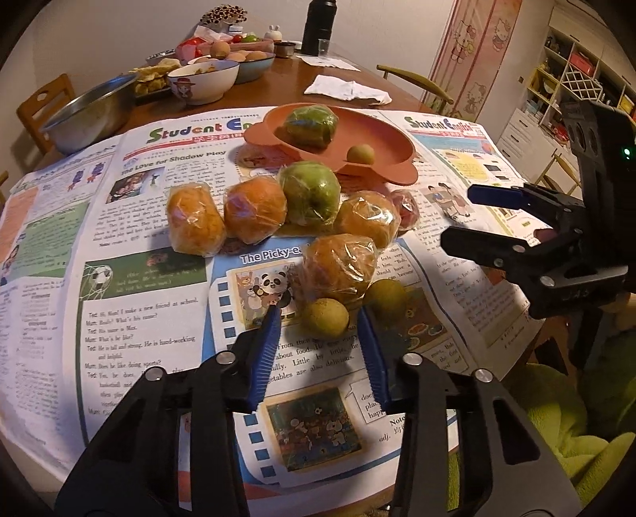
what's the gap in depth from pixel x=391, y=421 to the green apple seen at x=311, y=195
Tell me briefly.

by 5 cm

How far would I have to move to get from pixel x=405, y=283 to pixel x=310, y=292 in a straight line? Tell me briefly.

About 7 cm.

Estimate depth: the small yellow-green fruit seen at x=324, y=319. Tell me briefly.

Estimated at 11 cm.

